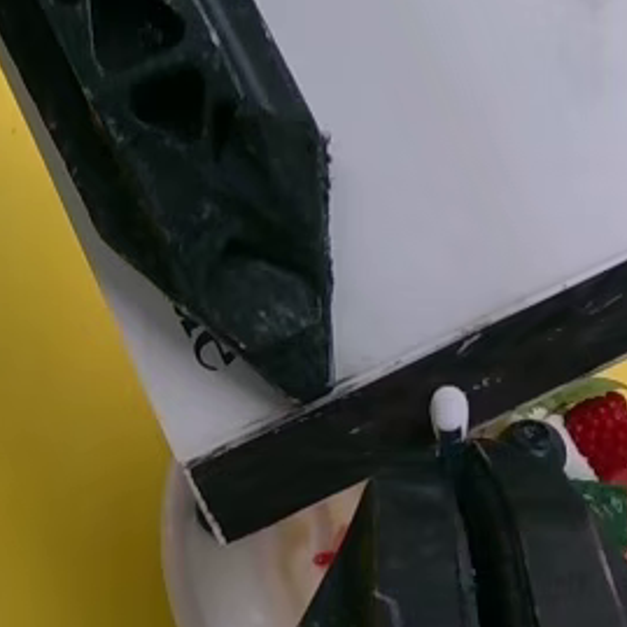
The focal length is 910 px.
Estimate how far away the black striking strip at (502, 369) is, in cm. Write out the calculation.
True size ≈ 1.2 cm
Edge pixels: (482, 326), (520, 407)
Size in the image = √((520 − 482)² + (407 − 326)²) = 89 px
Depth = focal length × true size / size in the image = 910 × 1.2 / 89 = 12.3 cm
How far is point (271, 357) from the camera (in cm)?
10.5
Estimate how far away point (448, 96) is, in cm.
11.2
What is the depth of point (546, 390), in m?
0.115
